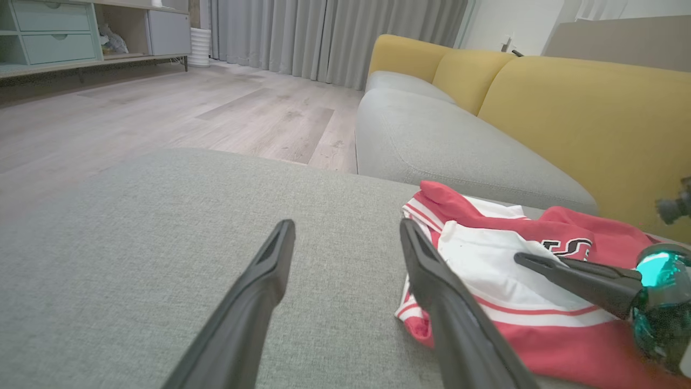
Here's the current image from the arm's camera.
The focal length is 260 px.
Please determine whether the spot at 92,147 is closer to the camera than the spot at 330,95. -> yes
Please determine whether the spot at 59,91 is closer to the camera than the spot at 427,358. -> no
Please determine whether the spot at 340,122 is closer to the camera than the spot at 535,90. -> no
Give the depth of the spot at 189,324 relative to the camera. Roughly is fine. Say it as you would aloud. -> sixteen centimetres
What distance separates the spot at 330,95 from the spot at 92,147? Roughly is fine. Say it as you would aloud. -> two hundred thirteen centimetres
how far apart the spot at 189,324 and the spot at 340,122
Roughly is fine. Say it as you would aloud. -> one hundred ninety-five centimetres
